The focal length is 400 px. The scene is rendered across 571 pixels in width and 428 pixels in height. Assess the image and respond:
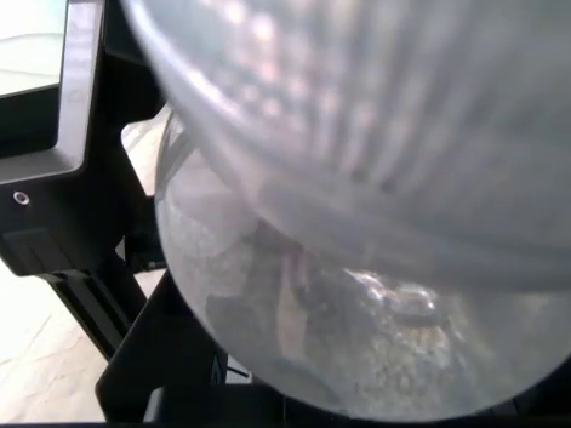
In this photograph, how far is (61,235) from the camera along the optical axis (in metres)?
0.220

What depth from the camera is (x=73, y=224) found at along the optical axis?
217 millimetres

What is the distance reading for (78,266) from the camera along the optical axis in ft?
0.773

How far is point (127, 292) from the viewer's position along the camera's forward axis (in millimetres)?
272

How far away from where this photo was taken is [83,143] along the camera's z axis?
0.189 metres

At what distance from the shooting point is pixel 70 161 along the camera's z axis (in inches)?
7.54
